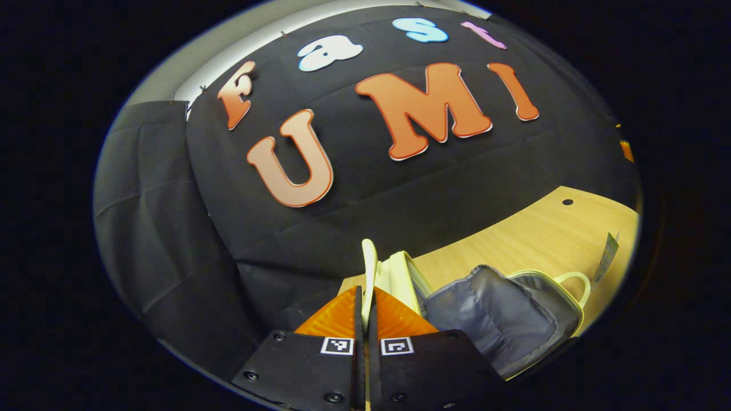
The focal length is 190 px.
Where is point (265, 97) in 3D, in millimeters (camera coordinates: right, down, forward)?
(-281, -359, 364)

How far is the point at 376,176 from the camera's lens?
16.62 inches

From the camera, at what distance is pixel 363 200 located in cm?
44.7

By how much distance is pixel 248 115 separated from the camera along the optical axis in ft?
1.262

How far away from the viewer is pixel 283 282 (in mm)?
567

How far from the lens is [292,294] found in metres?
0.576

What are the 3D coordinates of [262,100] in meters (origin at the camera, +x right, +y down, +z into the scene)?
(-0.290, -0.349, 0.368)

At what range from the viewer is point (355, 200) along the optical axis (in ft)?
1.471

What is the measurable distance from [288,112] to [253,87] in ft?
0.623

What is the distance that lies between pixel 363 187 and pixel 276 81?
1.426 feet

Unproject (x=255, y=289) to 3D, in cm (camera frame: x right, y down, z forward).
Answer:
(-44.7, 36.8, 57.8)

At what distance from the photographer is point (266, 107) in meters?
0.376

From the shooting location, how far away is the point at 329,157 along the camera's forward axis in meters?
0.417

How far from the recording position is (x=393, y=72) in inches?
12.35
